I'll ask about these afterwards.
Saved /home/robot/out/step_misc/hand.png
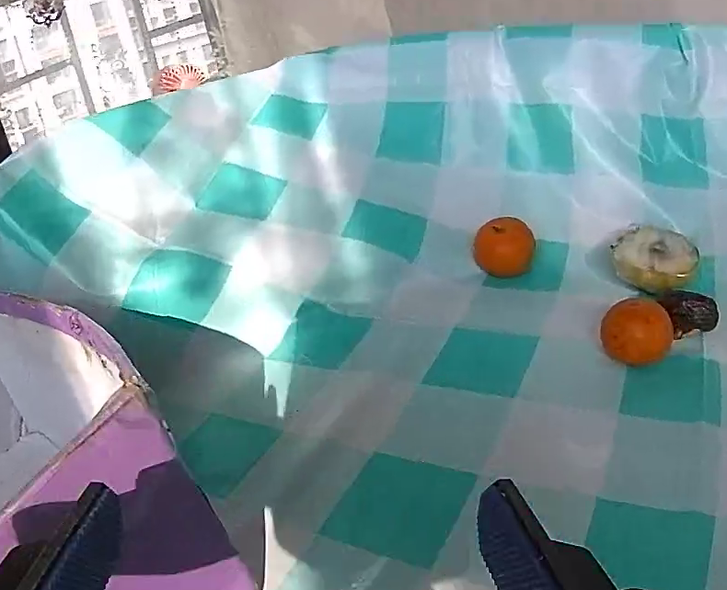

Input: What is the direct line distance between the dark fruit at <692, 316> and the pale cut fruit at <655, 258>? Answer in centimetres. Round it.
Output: 6 cm
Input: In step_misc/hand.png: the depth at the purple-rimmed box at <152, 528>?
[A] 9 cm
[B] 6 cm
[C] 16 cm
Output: C
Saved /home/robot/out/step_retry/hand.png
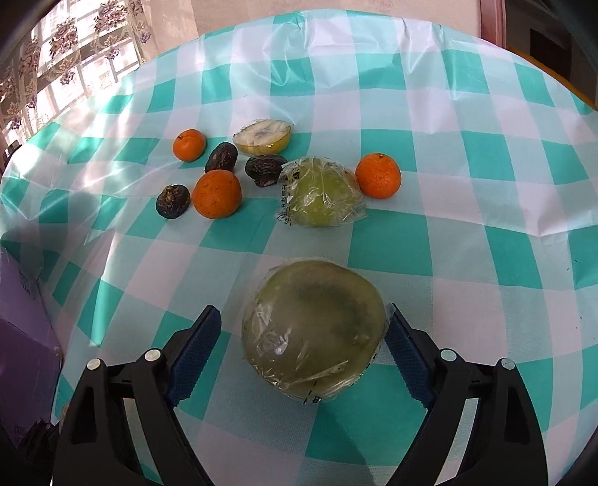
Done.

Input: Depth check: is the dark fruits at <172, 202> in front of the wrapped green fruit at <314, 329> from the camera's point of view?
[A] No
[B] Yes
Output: A
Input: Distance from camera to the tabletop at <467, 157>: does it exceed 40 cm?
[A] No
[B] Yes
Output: A
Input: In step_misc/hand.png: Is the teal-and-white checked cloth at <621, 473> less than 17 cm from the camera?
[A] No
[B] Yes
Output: A
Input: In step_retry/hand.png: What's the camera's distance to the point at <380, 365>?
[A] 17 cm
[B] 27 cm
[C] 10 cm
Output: C
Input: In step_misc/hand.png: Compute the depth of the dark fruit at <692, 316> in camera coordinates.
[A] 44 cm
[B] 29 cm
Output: B
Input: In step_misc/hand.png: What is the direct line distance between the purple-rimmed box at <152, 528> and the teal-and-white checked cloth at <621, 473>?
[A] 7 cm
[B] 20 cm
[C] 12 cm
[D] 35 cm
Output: B
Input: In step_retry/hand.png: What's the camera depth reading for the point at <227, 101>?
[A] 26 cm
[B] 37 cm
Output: A
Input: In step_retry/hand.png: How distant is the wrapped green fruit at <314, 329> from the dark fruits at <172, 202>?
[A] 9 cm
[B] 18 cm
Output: B
